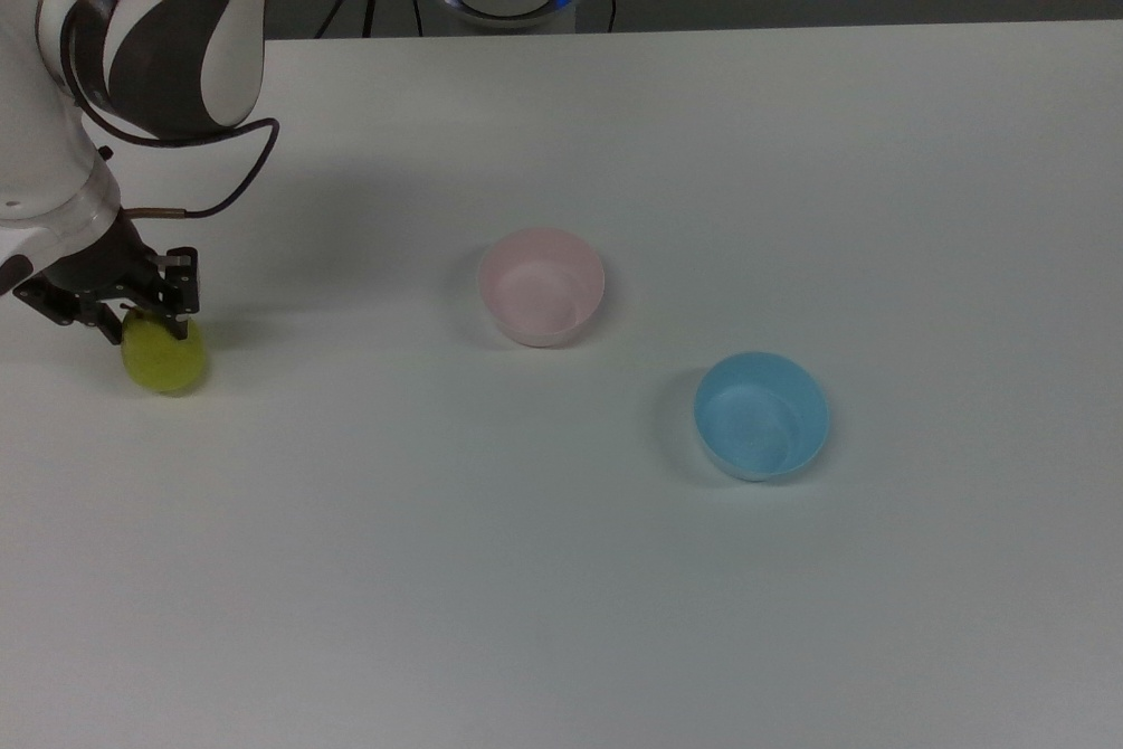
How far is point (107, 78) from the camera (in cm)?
60.5
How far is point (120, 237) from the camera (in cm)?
72.3
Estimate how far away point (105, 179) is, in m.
0.681
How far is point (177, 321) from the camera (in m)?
0.848
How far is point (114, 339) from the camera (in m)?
0.854
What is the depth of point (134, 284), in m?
0.782
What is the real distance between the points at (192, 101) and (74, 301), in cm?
29.6
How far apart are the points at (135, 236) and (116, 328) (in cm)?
14.5
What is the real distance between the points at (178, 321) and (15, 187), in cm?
23.8
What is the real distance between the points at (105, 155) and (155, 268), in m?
0.098
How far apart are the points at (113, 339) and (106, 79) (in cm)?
30.9
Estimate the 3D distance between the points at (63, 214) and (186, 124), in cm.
11.2
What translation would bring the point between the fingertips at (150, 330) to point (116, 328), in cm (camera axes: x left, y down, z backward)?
2.6, -0.1, 0.7
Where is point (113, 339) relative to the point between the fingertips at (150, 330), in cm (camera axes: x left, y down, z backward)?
2.5, 0.9, 1.4
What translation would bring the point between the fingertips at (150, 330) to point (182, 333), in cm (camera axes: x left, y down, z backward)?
-3.2, 0.4, 0.9
